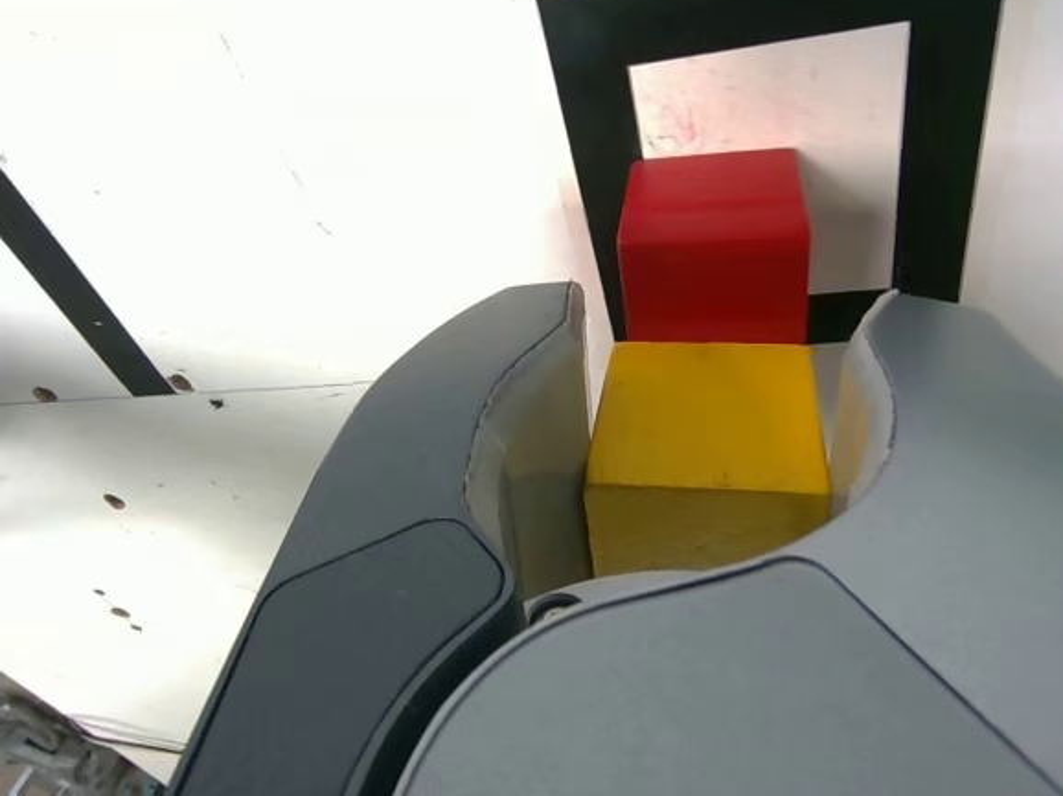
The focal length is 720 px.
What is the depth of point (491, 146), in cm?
18.5
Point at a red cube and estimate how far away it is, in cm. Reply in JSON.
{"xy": [716, 245], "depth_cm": 15.0}
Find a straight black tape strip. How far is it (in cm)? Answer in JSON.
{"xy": [74, 291], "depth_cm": 23.9}
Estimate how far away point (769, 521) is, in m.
0.113
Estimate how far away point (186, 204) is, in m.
0.210
